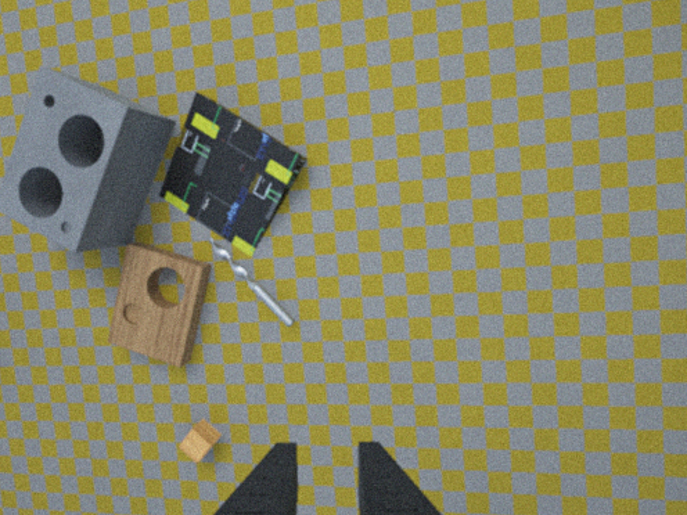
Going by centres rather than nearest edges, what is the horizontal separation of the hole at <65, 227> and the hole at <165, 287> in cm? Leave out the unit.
6.5
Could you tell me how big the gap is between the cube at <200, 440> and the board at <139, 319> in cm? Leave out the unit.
4.6
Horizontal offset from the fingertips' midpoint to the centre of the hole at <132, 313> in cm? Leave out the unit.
20.3
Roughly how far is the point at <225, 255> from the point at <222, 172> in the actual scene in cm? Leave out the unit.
6.1
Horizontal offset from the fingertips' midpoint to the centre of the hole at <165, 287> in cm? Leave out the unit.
17.3
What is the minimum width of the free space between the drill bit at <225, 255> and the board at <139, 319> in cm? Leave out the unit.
1.0
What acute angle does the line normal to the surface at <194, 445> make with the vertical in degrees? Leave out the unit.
1
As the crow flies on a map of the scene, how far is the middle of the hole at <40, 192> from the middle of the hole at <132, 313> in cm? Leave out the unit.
9.7
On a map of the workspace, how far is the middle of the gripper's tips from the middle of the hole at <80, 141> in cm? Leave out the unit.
22.2
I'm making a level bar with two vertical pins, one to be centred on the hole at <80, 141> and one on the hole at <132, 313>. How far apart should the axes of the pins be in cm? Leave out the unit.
12.3
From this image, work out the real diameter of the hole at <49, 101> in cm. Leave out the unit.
0.8
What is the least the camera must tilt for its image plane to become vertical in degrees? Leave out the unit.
78
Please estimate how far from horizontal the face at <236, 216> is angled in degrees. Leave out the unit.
14
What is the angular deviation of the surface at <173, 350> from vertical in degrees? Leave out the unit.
90
